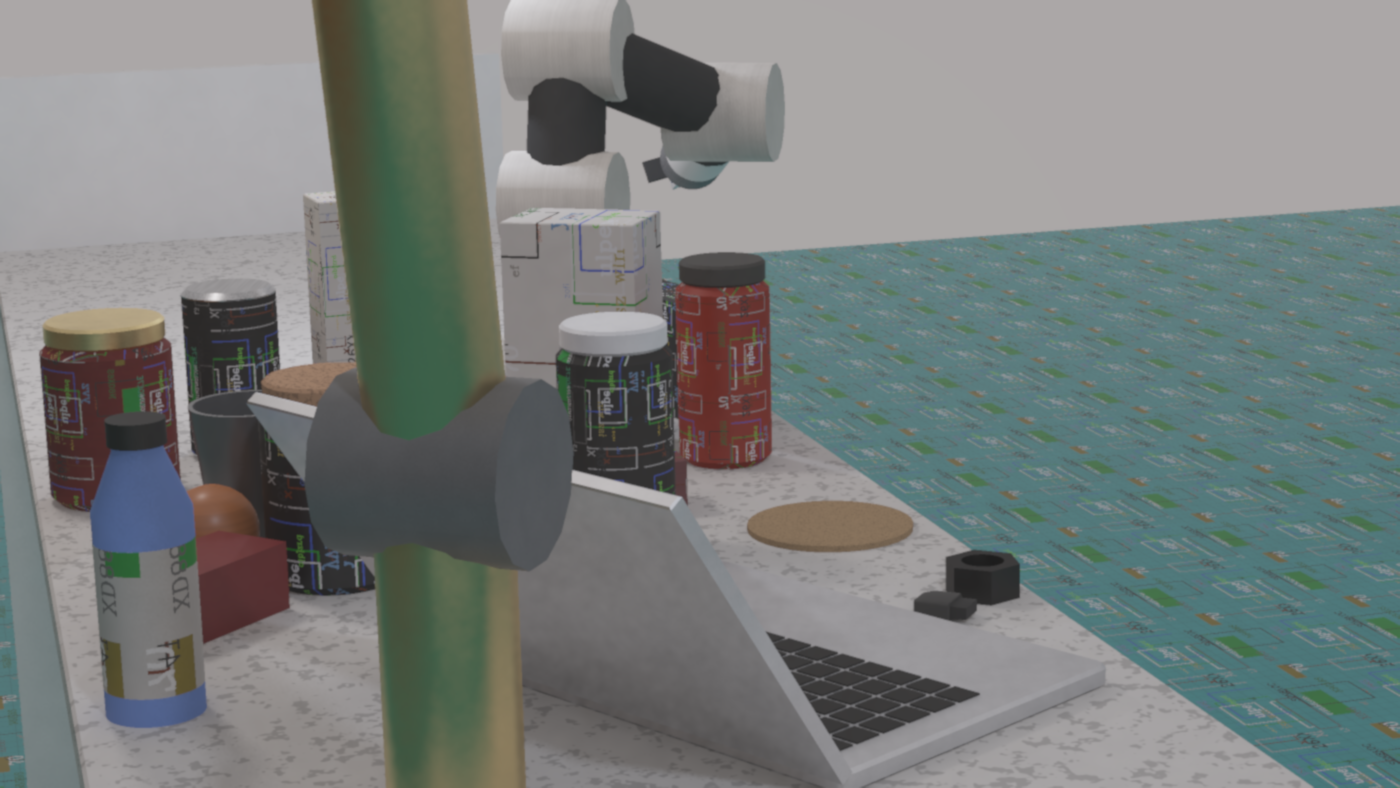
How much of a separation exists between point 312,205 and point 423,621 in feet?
2.658

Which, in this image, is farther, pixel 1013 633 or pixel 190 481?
pixel 190 481

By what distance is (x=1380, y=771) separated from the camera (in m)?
2.944

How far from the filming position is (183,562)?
1285 millimetres

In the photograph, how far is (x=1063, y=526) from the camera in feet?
12.966

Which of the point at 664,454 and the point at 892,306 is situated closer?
the point at 664,454

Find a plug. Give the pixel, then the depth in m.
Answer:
(945, 605), 1.425 m

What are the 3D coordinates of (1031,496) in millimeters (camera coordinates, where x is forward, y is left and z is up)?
(4124, -532, -165)

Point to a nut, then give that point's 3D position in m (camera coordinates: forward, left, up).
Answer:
(984,576), at (1.453, -0.161, -0.103)

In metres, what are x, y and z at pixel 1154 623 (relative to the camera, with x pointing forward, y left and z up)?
(3.484, -0.617, -0.311)

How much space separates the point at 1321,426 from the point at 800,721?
3.539 m

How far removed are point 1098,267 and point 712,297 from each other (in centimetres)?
446.1

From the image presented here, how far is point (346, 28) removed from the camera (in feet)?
3.075

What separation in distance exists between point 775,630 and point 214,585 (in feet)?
1.026

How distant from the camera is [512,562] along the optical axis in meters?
0.995

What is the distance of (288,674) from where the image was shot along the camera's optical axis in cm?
136.7

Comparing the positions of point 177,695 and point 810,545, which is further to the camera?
point 810,545

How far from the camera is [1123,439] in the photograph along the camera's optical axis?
4.472 metres

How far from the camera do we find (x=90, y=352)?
5.464 ft
